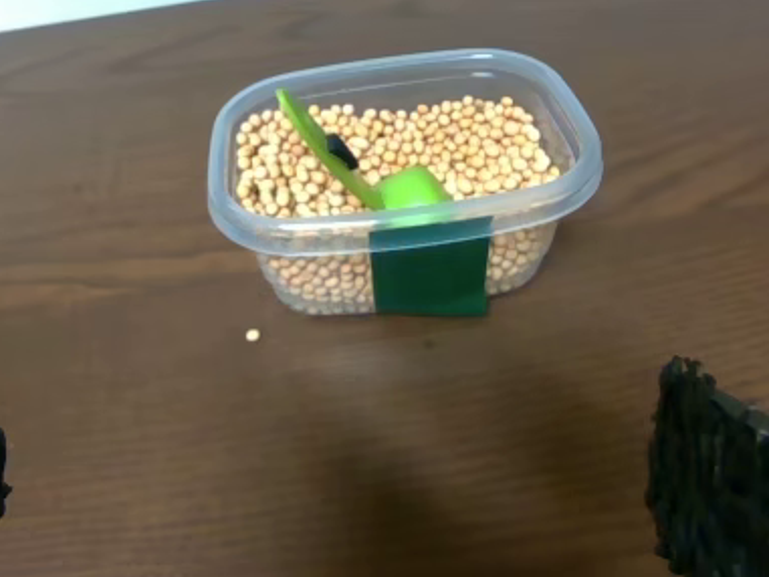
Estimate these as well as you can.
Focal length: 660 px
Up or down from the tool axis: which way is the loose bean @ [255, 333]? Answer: down
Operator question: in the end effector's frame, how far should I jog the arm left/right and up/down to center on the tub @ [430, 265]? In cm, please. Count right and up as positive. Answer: [4.5, -5.5]
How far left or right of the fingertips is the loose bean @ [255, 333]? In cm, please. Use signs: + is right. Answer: -2.8
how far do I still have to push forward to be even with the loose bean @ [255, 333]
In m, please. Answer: 0.174
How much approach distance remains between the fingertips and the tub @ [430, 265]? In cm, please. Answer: 15.5
